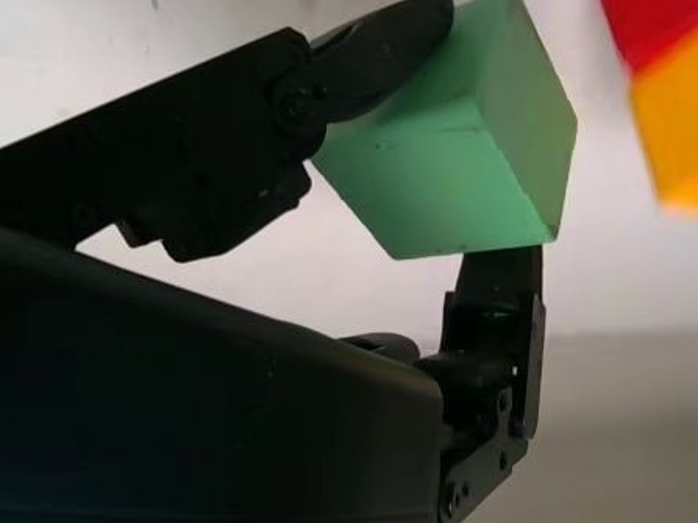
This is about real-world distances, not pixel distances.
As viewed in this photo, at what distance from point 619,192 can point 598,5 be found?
0.655ft

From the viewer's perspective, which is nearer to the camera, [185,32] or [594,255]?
[185,32]

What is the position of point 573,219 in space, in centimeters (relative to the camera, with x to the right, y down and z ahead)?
(17.3, -3.2, 46.0)

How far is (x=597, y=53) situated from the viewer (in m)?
0.278

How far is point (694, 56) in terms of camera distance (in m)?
0.197

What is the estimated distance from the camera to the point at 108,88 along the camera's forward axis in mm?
285

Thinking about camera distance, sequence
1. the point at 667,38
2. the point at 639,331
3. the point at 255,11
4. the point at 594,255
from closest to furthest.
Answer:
the point at 667,38 < the point at 255,11 < the point at 594,255 < the point at 639,331

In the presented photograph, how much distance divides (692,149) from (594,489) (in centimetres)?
100.0

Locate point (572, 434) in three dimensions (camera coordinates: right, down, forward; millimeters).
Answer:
(401, 311, 1093)

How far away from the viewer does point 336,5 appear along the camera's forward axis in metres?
0.245

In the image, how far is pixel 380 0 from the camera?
0.243 meters

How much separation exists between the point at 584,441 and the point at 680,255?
0.644 meters

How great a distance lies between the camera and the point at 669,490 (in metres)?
1.055

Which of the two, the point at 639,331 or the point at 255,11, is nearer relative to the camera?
the point at 255,11

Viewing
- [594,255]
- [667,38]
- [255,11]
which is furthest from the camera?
[594,255]

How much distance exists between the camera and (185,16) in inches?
9.72

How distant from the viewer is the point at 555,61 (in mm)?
282

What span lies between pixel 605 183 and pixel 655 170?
20.9 cm

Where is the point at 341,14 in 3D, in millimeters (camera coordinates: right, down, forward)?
(-3, -102, 250)

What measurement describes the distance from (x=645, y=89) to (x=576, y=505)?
98.6 centimetres

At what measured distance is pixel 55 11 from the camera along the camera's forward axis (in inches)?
9.54

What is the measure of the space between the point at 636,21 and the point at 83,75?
23.2cm
